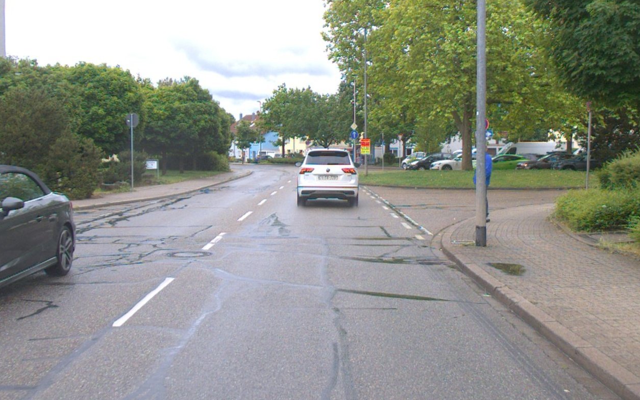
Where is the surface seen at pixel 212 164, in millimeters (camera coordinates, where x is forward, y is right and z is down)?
(68220, -8911, -2831)

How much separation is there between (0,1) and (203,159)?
24743 mm

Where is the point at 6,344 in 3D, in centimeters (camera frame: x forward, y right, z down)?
(677, -254, 111)

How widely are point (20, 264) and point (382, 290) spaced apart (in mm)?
4019

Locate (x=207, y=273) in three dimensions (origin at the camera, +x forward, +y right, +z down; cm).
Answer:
(1064, -144, 89)

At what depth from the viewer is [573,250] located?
39.7ft

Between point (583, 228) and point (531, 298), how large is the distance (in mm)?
7023

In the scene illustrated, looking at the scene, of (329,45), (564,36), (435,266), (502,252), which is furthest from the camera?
(329,45)

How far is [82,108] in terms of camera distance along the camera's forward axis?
33.4 meters

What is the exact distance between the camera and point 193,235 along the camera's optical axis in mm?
15852

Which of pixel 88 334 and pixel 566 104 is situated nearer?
pixel 88 334

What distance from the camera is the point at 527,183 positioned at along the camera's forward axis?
125ft

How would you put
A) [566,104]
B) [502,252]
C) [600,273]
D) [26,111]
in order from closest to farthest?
[600,273]
[502,252]
[26,111]
[566,104]

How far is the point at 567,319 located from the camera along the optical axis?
24.2ft

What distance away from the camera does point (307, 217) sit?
1964 cm

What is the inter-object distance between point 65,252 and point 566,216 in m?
10.2

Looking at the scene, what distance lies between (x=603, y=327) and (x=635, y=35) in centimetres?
1011

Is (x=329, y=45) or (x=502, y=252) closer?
(x=502, y=252)

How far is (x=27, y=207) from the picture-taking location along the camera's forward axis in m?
9.35

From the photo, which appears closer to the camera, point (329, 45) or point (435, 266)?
point (435, 266)

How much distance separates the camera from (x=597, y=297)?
847 cm

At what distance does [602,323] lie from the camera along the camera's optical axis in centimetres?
714

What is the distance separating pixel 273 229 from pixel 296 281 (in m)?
6.83
